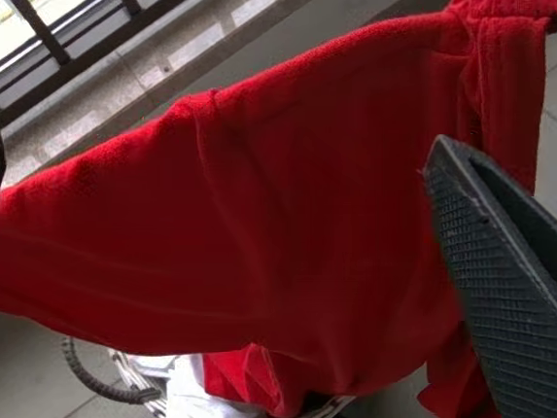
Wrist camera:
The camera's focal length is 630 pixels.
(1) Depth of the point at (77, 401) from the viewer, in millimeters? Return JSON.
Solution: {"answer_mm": 1027}
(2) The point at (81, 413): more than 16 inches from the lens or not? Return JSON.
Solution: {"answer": true}
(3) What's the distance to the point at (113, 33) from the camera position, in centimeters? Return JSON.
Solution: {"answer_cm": 89.3}
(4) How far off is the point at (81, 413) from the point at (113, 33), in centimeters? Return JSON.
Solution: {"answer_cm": 61.8}
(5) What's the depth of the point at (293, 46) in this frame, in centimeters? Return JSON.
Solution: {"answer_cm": 105.5}
